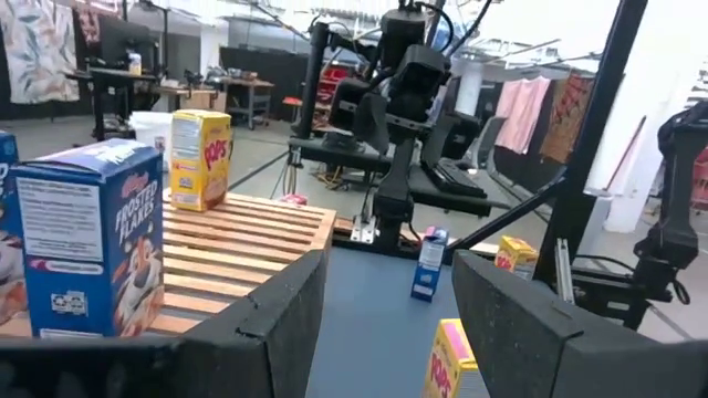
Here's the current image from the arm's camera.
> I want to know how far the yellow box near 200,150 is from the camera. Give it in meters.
0.433
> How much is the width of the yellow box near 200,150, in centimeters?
7.6
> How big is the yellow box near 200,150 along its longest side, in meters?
0.123
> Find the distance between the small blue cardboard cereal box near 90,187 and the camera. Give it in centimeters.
17.5
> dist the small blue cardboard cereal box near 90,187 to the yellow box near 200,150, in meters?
0.270
